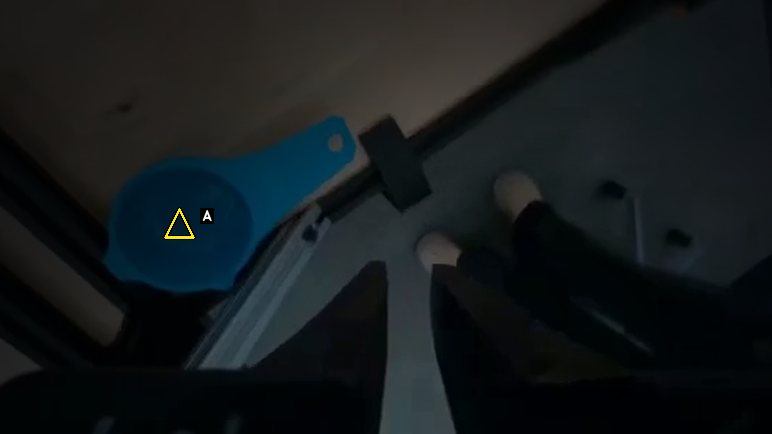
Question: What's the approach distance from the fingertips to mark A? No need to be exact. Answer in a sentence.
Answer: Projected onto the approach axis, the distance from the fingertips to mark A comes to 0.15 m.

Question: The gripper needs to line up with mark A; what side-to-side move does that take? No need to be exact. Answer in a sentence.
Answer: Relative to the jaws, the side-to-side position of mark A is 0.12 m to the left.

